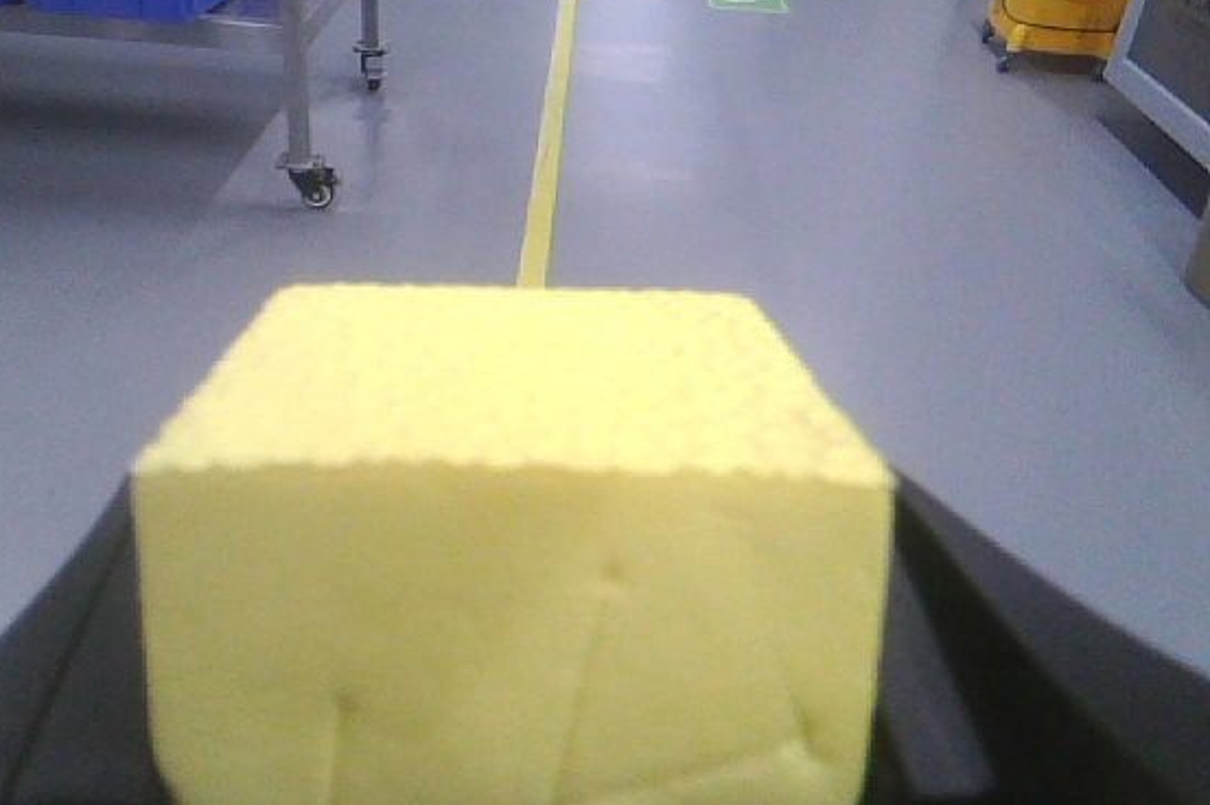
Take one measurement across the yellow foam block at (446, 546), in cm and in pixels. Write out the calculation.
True size ≈ 5.1 cm
Edge pixels: (138, 546), (889, 546)
Size in the image = 889 − 138 = 751 px
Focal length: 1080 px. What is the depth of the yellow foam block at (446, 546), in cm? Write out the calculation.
Distance from the camera = focal length × true size / size in the image = 1080 × 5.1 / 751 = 7.3 cm
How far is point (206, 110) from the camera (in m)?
2.618
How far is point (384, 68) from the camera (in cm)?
276.5
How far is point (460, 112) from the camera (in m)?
2.670
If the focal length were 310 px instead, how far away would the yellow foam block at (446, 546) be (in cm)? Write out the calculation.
Distance from the camera = focal length × true size / size in the image = 310 × 5.1 / 751 = 2.1 cm
